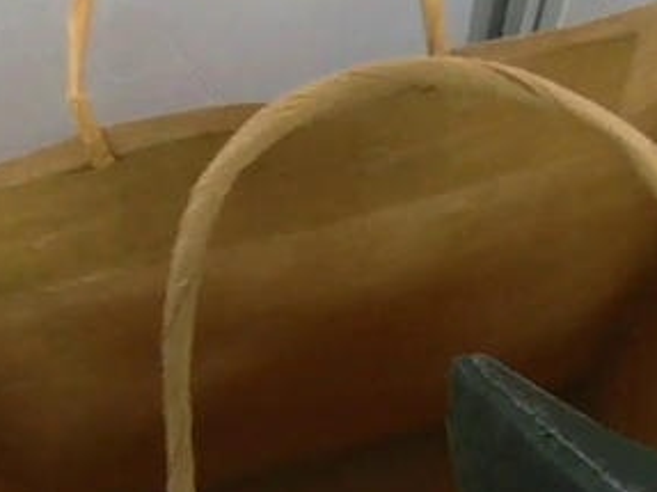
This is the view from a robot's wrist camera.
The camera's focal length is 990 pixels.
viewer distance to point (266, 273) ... 25.7 cm
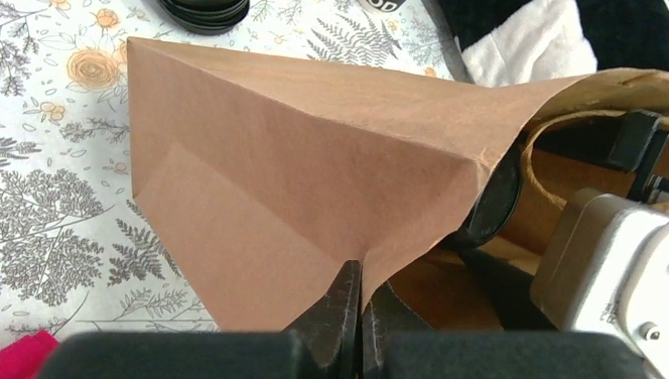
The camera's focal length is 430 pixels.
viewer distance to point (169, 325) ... 35.7 cm
